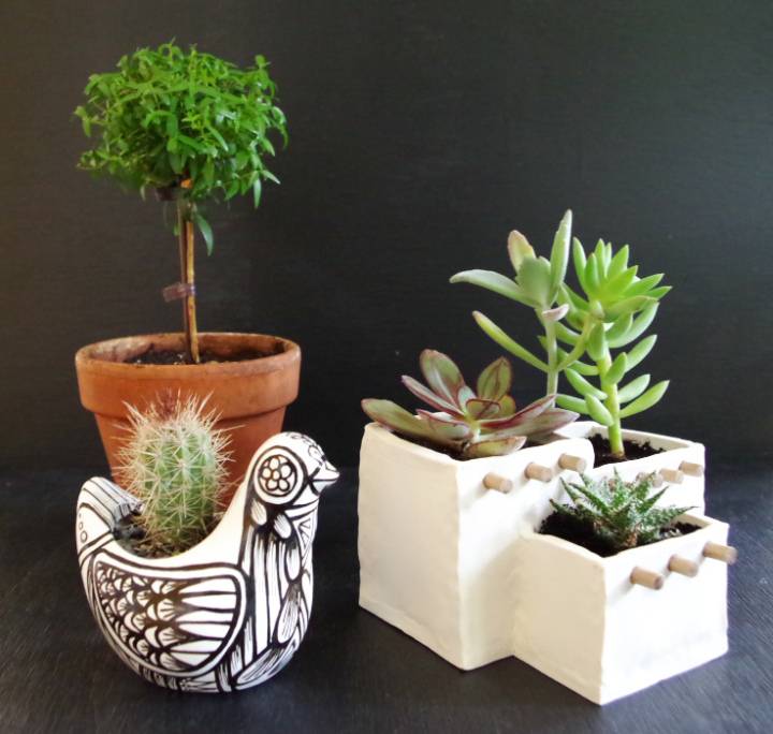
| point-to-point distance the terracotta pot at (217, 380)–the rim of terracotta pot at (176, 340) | 0.091 meters |
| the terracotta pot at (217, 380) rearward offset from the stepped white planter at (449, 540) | 0.095 meters |
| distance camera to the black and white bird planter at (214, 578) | 0.505 meters |
